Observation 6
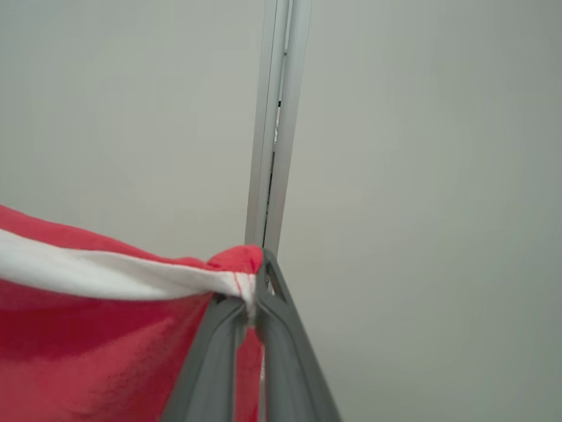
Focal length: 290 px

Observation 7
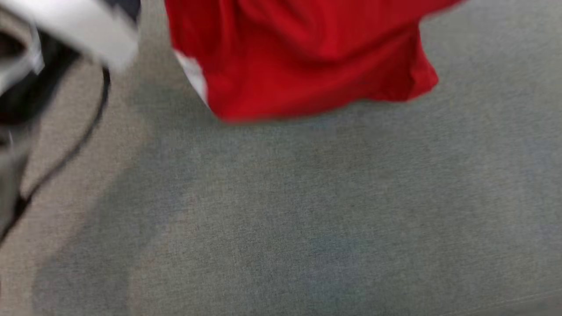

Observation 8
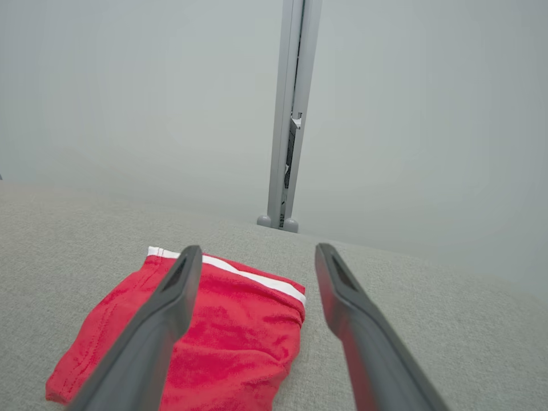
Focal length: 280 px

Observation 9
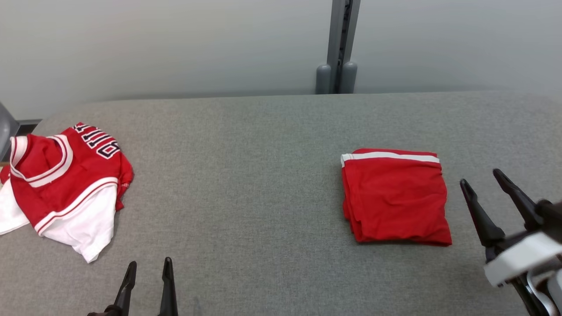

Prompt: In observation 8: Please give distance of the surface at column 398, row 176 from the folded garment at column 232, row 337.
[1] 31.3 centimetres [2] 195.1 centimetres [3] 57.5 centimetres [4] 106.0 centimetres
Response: 3

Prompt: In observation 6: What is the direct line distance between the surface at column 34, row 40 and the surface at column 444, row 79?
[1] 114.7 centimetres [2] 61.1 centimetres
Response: 2

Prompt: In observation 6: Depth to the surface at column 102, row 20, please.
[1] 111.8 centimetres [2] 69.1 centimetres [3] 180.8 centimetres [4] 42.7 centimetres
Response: 4

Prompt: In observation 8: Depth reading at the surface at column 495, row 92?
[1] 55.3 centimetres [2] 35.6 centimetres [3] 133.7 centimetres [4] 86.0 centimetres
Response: 1

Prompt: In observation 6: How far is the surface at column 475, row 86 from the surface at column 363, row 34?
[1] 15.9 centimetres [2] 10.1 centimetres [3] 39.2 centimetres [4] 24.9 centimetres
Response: 1

